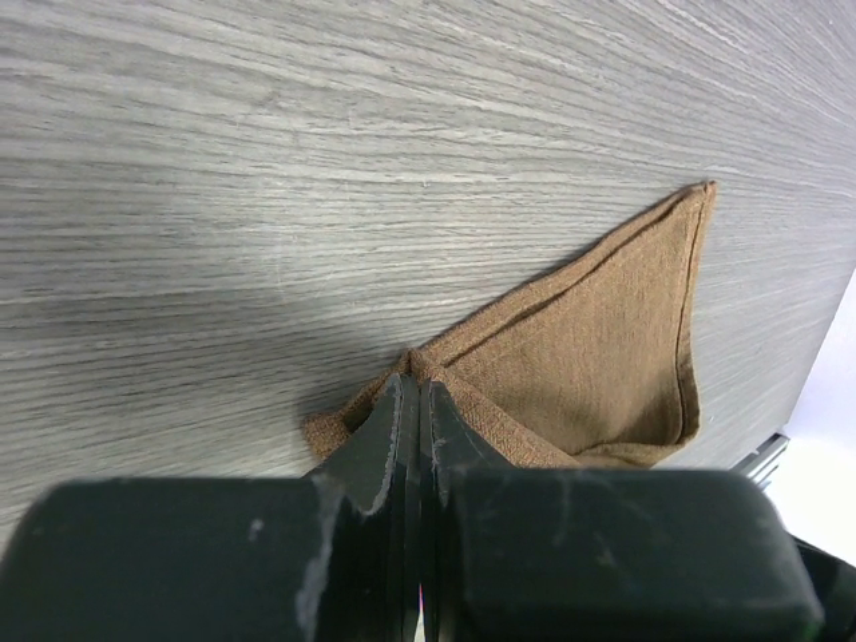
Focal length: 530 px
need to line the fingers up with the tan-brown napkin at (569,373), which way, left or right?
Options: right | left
right
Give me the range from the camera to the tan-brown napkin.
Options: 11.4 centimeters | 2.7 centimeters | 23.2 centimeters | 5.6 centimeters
23.2 centimeters
